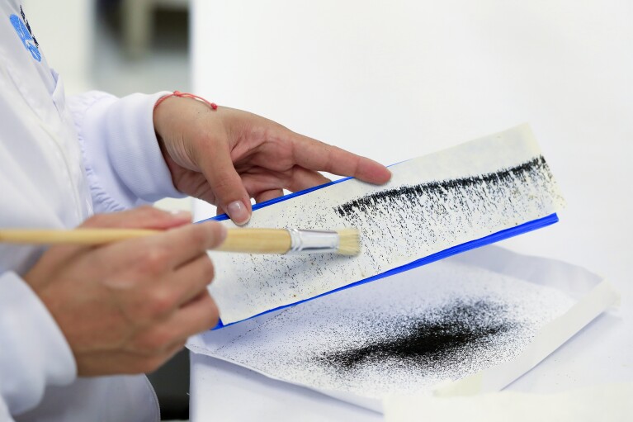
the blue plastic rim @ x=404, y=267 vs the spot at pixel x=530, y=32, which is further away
spot at pixel x=530, y=32
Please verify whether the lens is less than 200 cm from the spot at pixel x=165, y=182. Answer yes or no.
Yes.
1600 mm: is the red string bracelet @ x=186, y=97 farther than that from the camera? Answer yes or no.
No.
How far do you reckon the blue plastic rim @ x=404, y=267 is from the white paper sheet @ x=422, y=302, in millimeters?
36
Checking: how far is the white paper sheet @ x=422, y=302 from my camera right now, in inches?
27.9
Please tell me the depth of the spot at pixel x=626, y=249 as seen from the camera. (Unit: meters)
0.756
